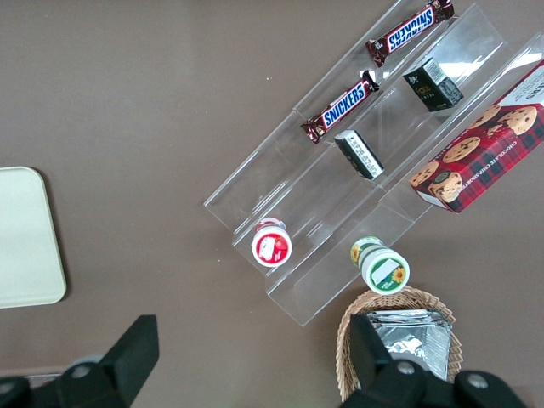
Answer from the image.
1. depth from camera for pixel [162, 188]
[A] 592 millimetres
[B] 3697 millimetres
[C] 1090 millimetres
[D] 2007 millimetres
A
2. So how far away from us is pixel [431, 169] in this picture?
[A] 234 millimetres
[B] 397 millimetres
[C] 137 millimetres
B
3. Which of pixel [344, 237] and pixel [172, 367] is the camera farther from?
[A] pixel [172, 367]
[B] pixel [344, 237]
A
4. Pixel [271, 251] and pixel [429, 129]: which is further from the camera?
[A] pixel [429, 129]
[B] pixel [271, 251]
A
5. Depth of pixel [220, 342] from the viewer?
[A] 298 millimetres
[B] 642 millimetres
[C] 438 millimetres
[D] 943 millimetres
B
